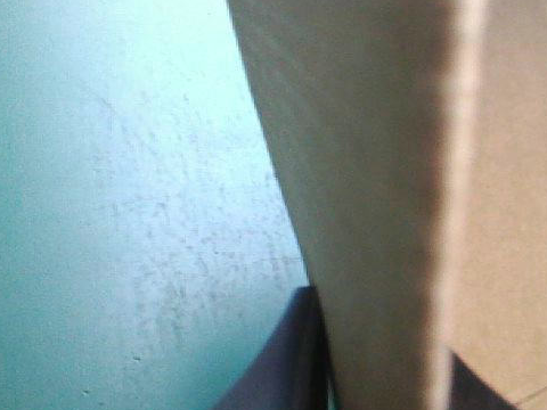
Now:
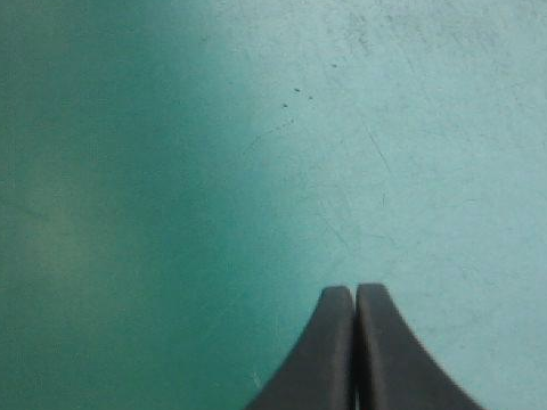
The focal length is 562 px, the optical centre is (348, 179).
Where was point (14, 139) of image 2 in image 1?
out of view
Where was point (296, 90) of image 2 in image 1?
[86, 394]
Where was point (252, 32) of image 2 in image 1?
[42, 304]
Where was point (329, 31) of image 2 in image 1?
[138, 311]
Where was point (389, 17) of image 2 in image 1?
[208, 297]
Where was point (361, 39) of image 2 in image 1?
[173, 325]
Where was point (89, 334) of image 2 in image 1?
out of view
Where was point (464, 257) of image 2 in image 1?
out of view
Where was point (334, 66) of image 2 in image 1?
[136, 363]
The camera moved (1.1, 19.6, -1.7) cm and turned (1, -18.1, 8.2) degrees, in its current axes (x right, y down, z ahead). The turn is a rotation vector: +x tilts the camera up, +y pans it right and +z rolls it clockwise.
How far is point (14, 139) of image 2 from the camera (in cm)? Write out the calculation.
In image 1: out of view, so can't triangulate
Depth ≈ 35.3 cm
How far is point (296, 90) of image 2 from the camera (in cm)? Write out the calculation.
In image 1: (86, 394)
Lens distortion: small
Without the rotation = (86, 394) rotated by (-1, 18.1, -8.2) degrees = (309, 408)
Shift in y = 408 − 90 = 318 px
Pixels from centre = 408 − 179 = 229 px
Depth = (focal length × move down − pixels from centre × move ahead) ÷ shift = (562 × 19.6 − 229 × (-1.7)) ÷ 318 = (11015.2 − (-389.3)) ÷ 318 = 11404.5 ÷ 318 = 35.9 cm
